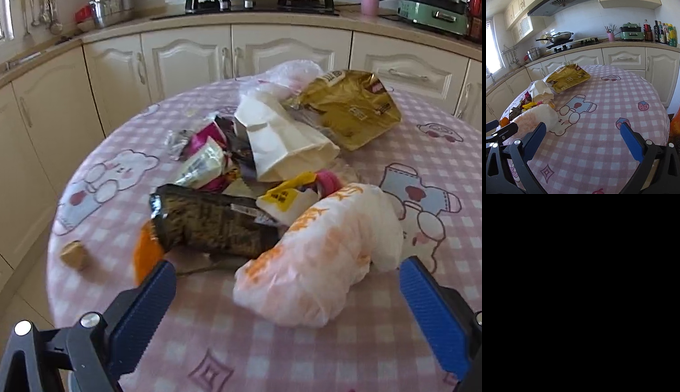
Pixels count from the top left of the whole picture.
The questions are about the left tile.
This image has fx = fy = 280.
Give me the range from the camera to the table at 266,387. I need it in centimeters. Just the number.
12.4
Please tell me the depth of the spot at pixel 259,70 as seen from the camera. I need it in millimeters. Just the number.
906
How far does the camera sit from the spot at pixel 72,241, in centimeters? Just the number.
21.3
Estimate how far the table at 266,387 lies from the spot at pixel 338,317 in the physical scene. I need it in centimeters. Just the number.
6.0
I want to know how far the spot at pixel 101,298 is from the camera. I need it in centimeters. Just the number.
17.2
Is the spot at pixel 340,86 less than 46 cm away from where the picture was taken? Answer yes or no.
yes
